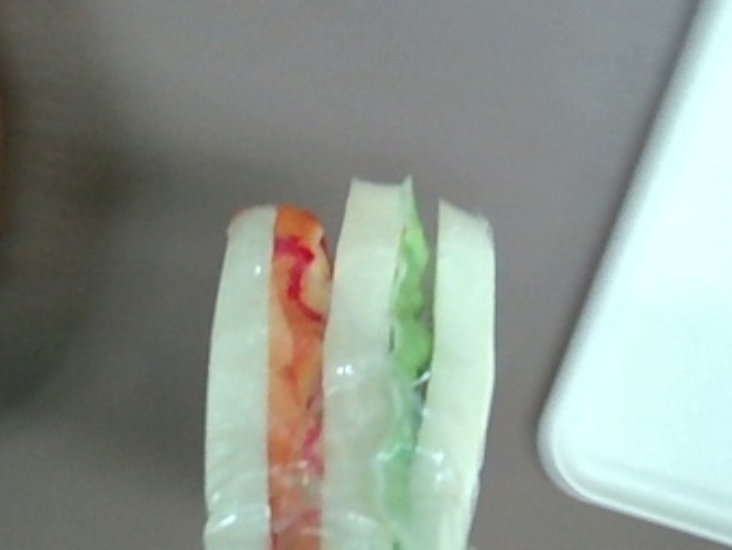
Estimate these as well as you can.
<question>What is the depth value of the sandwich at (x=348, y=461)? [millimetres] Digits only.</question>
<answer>124</answer>
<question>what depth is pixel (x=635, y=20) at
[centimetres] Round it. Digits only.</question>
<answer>34</answer>
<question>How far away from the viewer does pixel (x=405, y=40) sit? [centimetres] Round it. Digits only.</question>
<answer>35</answer>
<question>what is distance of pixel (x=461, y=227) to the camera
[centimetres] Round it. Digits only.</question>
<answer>15</answer>
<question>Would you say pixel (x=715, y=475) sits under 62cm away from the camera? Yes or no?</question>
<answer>yes</answer>
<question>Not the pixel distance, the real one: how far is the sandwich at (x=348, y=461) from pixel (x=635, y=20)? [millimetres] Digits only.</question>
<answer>278</answer>
